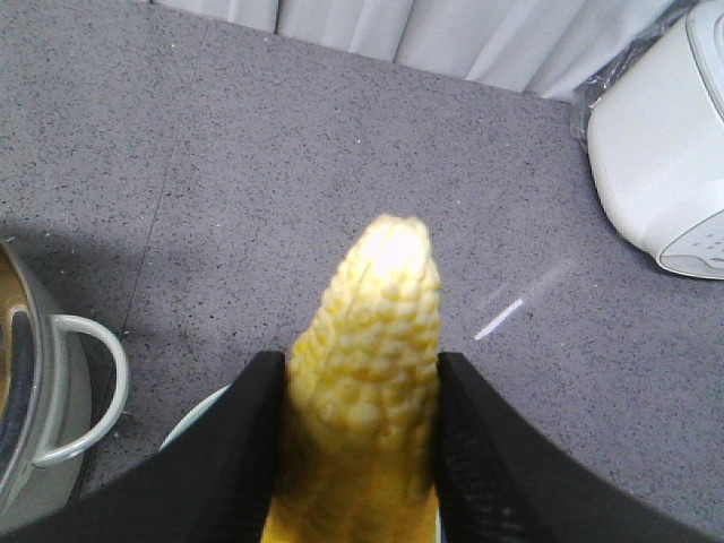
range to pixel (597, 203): 57.9 cm
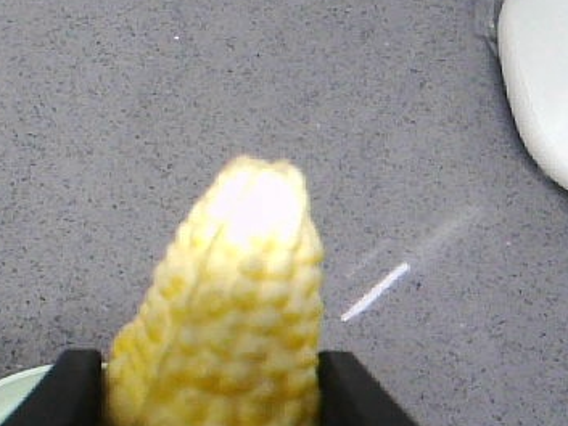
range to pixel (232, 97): 52.9 cm
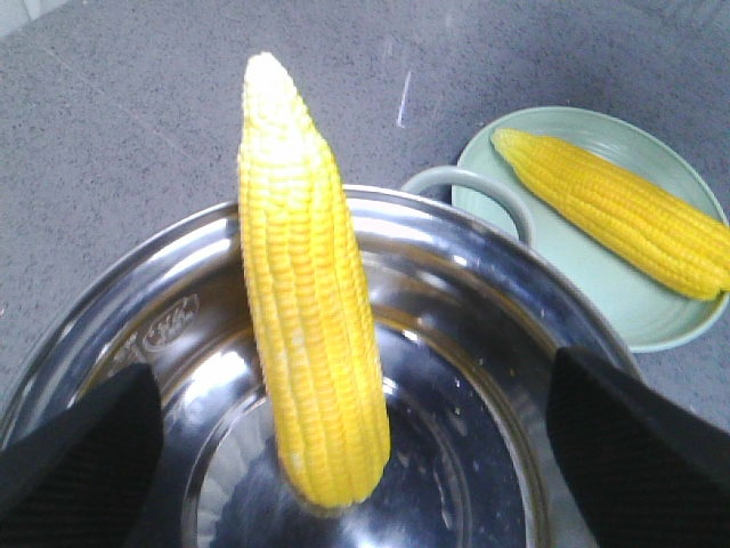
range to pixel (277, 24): 49.8 cm
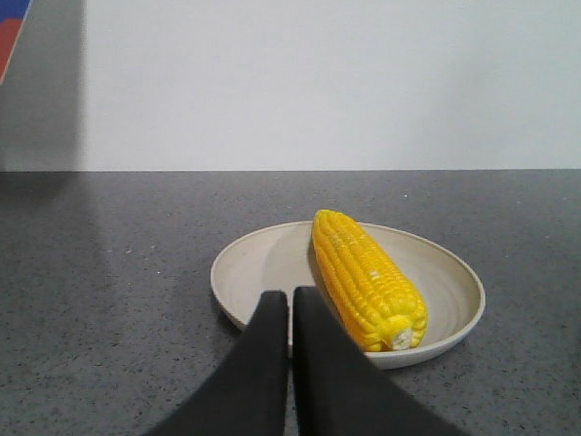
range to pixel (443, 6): 63.7 cm
